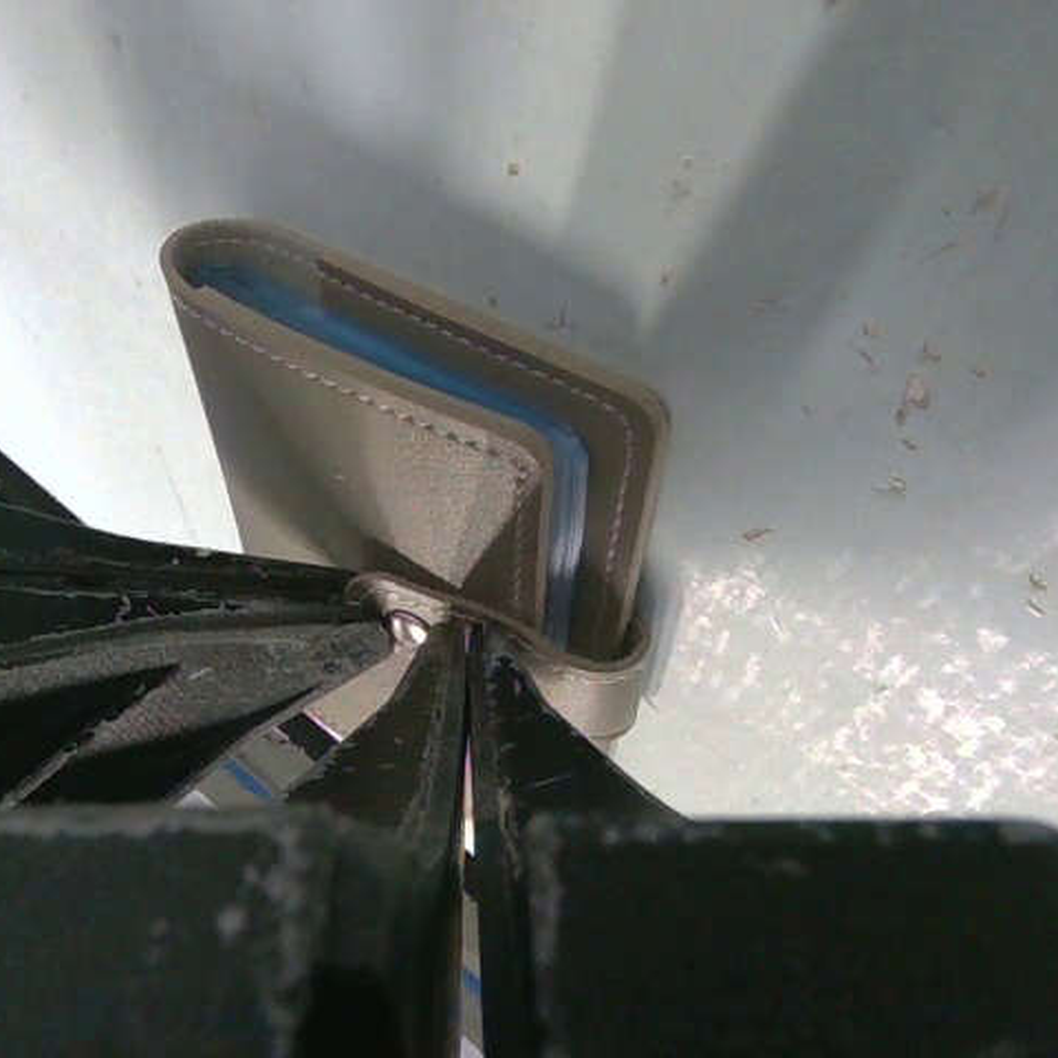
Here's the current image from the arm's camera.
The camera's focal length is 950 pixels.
Q: Need the wallet @ (441, 457)'s length. (in cm) Round it.
A: 8
Q: Looking at this photo, what's the depth of the wallet @ (441, 457), in cm? Round it.
A: 13
